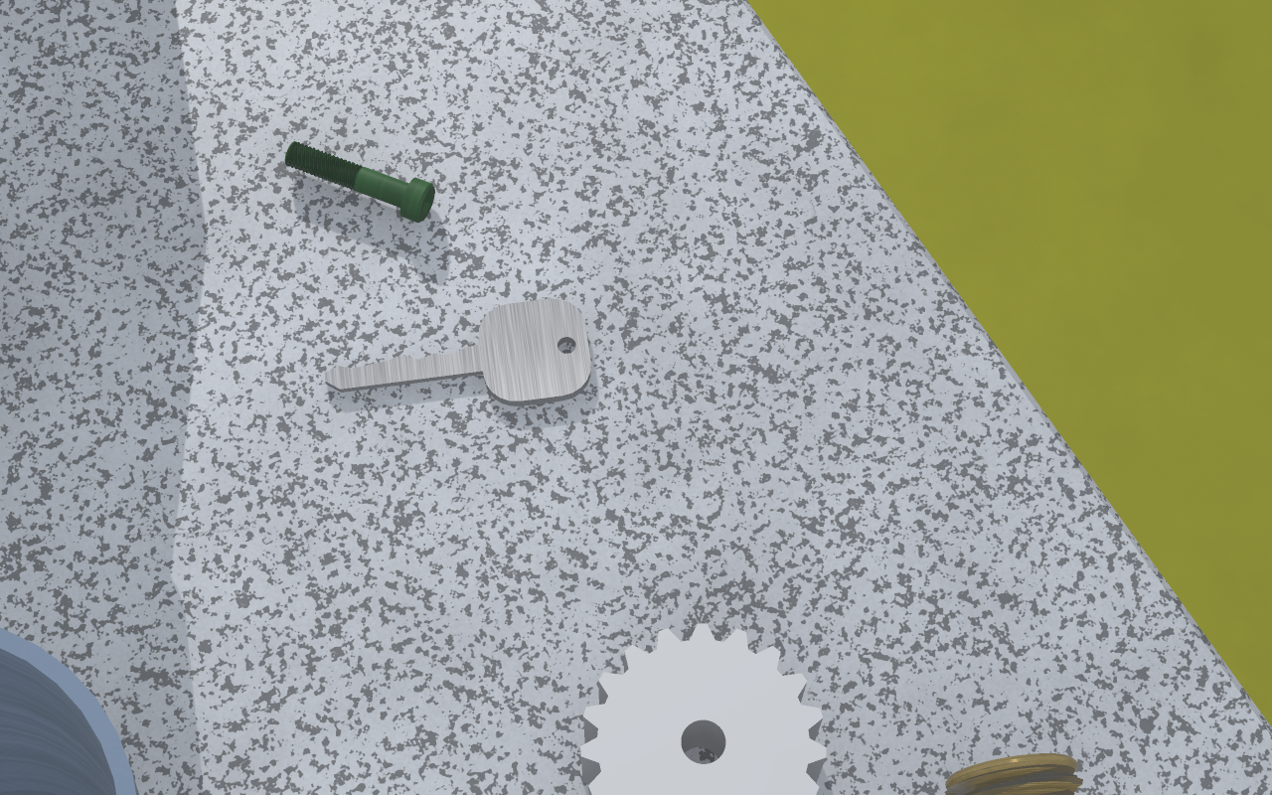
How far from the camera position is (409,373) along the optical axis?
459 mm

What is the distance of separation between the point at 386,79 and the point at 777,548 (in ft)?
0.468

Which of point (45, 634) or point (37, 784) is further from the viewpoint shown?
point (45, 634)

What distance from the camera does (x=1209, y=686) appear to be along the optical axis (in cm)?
43.6

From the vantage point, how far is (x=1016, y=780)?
0.390 metres

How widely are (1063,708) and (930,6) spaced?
0.885 m

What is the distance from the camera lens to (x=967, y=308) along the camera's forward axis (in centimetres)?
47.0

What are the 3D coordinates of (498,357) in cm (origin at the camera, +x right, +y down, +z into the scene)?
(-3.0, -0.9, 46.0)

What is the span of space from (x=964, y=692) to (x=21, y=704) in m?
0.186

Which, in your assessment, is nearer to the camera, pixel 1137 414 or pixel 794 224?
pixel 794 224

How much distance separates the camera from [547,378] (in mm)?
458

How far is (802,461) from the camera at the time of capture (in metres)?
0.454

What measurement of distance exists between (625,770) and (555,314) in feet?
0.353

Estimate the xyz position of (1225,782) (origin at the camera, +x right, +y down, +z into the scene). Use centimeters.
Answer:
(11.8, 7.7, 42.8)

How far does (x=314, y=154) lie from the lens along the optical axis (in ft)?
1.557

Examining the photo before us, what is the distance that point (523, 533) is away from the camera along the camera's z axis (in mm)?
448
